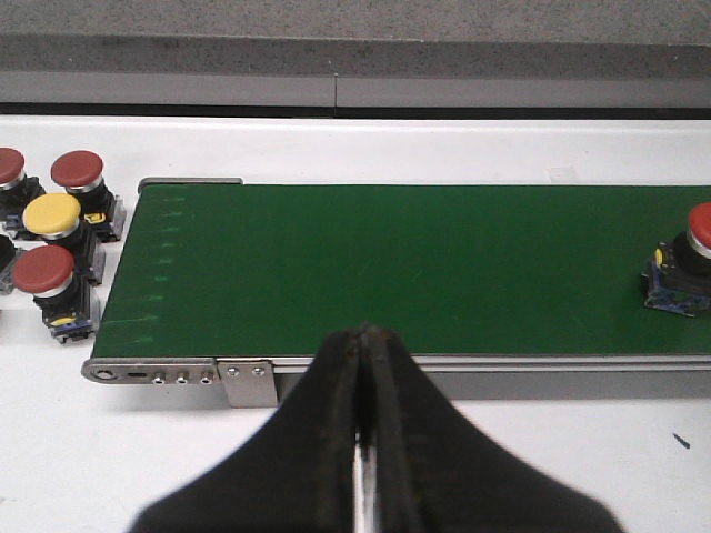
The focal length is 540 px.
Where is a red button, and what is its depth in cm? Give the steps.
Position in the image: (78, 169)
Opposite edges: (51, 169), (101, 169)
Span in the image = 101 - 51 = 50 px
True span ≈ 3.6 cm
Distance from the camera = focal length × true span / span in the image = 540 × 3.6 / 50 = 38.9 cm
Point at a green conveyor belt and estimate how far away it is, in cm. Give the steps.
Position in the image: (233, 269)
Opposite edges: (118, 270), (640, 270)
Span in the image = 640 - 118 = 522 px
True span ≈ 36.0 cm
Distance from the camera = focal length × true span / span in the image = 540 × 36.0 / 522 = 37.2 cm
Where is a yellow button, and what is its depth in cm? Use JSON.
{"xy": [50, 213], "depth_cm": 39.0}
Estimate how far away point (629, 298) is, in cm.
36.9
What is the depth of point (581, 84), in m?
0.565
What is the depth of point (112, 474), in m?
0.353
